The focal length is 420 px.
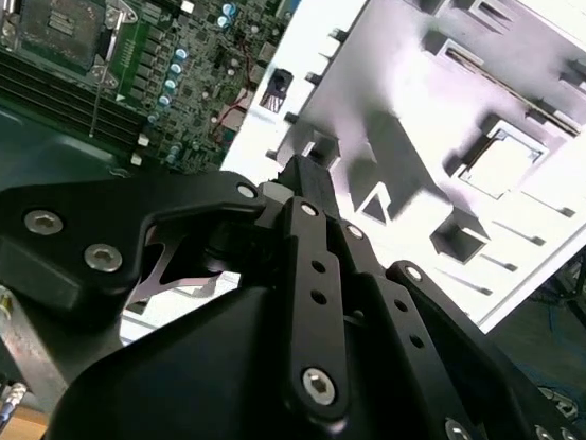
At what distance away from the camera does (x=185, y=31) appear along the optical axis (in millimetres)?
313

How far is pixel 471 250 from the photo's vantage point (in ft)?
1.323

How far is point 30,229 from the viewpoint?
0.227 ft

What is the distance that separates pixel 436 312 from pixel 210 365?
6.5 cm

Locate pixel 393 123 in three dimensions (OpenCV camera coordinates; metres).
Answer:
(0.084, -0.081, 0.354)

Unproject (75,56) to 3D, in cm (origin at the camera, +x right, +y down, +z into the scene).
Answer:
(-17.2, -12.9, 32.0)

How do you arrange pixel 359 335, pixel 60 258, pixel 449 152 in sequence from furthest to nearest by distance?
pixel 449 152 > pixel 359 335 > pixel 60 258

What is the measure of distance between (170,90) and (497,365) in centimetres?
31.4

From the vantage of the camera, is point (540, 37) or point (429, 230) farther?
point (540, 37)

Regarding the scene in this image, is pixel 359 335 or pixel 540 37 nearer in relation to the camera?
pixel 359 335

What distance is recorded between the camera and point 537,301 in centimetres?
155.0

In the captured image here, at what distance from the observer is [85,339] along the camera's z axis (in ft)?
0.226

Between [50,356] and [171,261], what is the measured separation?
0.043m

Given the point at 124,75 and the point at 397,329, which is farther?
the point at 124,75

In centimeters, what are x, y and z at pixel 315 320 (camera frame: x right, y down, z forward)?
(0.4, 1.8, 7.7)

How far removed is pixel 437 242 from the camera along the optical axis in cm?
41.4

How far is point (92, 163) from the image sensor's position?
0.352m

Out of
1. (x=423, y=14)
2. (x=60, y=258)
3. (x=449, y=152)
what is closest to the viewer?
(x=60, y=258)

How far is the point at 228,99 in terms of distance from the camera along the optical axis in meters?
0.341

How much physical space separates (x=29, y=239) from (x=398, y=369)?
6.8cm

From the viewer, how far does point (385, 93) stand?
355 millimetres

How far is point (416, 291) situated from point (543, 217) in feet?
1.268

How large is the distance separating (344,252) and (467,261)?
32.7 cm
